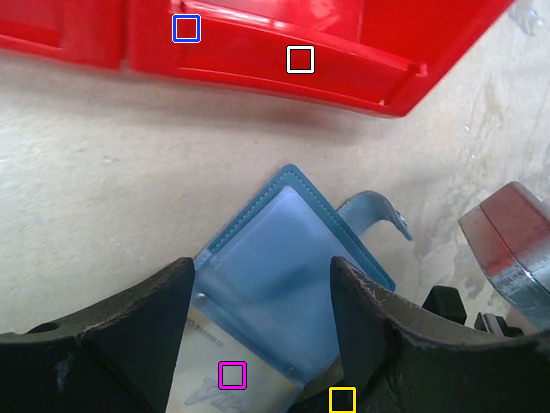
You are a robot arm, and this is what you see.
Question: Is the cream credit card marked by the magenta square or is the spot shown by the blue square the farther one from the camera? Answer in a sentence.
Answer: Of the cream credit card marked by the magenta square and the spot shown by the blue square, the one farther from the camera is the cream credit card marked by the magenta square.

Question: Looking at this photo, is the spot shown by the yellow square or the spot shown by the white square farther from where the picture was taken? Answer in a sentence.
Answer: Seen from the camera, of the spot shown by the yellow square and the spot shown by the white square the further one is the spot shown by the yellow square.

